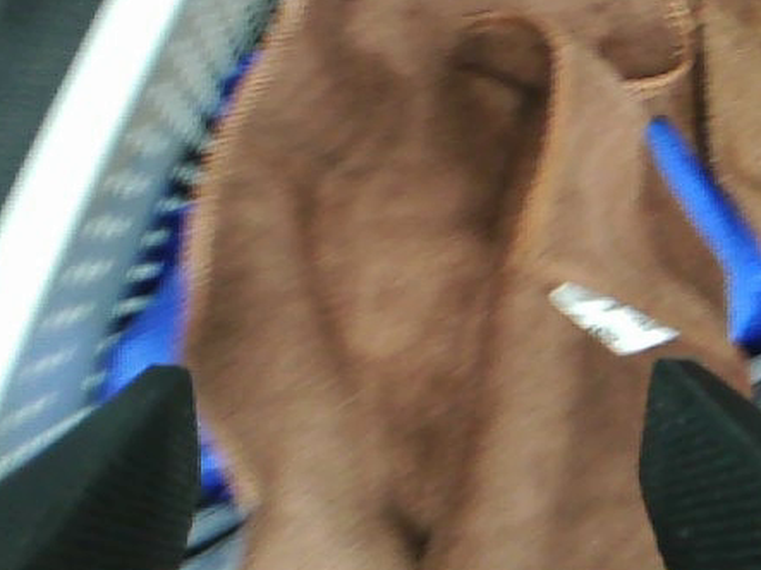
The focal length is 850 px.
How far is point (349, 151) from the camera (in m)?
0.229
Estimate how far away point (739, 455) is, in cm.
9.1
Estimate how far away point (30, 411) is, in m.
0.180
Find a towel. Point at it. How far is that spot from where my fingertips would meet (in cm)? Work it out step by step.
Where the fingertips would meet: at (417, 423), depth ≈ 12.1 cm
Towel: at (421, 170), depth ≈ 23.0 cm
Ahead = object depth - fingertip depth = 23.0 - 12.1 = 10.9 cm
Right of the fingertips ≈ 0.1 cm
Down from the fingertips ≈ -4.0 cm
Distance = √(ahead² + right² + down²) = √(10.9² + 0.1² + (-4.0)²) = 11.6 cm
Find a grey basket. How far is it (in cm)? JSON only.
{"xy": [114, 206], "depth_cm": 18.4}
